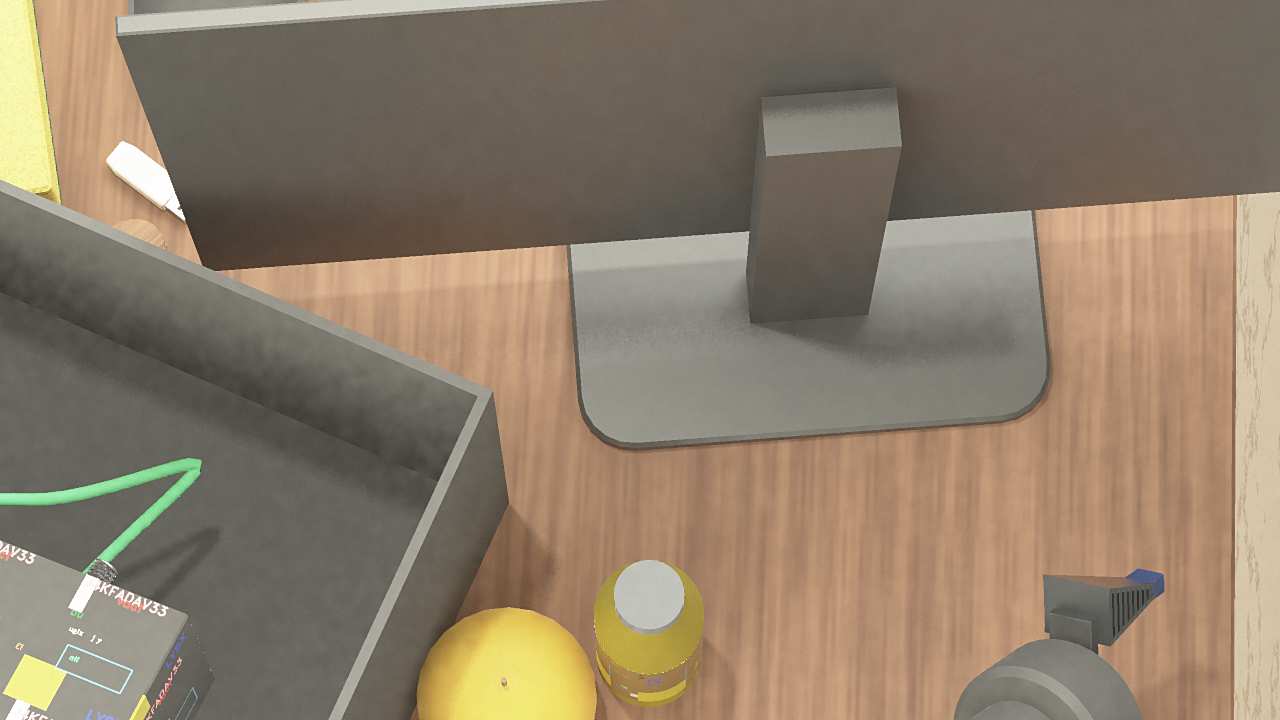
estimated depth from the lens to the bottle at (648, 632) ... 6.0 feet
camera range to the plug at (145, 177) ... 6.6 feet
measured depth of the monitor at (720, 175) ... 6.1 feet
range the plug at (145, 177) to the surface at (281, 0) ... 0.4 feet
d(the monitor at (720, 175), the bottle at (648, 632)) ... 0.7 feet
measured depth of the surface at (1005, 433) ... 6.6 feet
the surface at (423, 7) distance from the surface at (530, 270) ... 1.4 feet
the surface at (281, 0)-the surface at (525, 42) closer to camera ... The surface at (525, 42)
